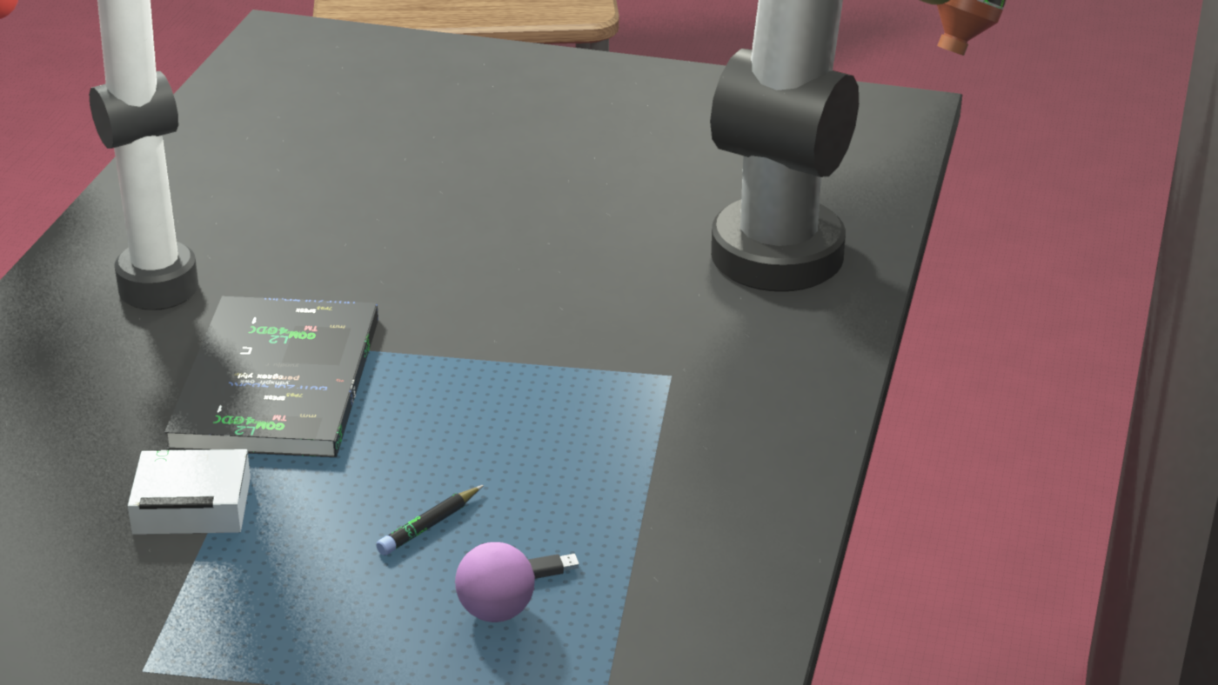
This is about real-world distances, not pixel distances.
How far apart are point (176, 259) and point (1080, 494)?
1.454 meters

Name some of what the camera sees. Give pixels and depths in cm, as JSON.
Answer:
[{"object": "book", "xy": [275, 377], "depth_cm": 173.8}, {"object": "ball", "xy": [494, 581], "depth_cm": 148.1}]

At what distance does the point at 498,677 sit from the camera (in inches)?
57.81

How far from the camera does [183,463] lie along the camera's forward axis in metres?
1.623

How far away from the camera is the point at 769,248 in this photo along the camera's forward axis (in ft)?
6.154

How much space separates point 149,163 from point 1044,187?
208.8cm

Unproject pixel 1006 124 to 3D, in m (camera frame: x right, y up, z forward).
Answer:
(0.701, 0.385, 3.729)

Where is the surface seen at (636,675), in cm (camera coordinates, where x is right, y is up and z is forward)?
(1.9, -23.2, 147.0)

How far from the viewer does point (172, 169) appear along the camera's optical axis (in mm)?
2062

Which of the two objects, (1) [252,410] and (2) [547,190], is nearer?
(1) [252,410]

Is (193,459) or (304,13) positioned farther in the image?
(304,13)

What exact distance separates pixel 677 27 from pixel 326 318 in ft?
7.697

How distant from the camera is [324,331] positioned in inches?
70.66

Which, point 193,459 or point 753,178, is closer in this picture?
point 193,459

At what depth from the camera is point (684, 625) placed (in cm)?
151.4

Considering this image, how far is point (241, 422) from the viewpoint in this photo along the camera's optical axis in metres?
1.686

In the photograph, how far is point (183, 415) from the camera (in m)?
1.695

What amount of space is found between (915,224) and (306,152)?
1.976ft
